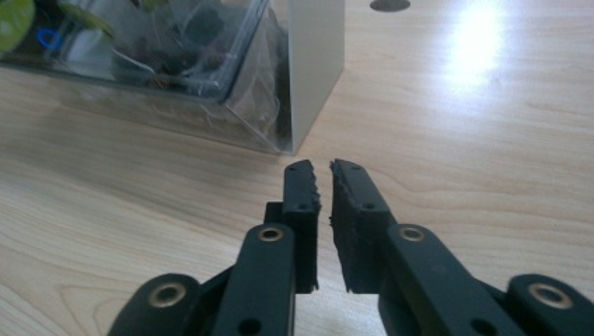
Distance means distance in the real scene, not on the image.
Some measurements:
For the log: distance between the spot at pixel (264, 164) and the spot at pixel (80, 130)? 7.1 inches.
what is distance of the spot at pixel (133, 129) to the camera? 10.3 inches.
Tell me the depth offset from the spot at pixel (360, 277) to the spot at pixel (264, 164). 5.4 inches.
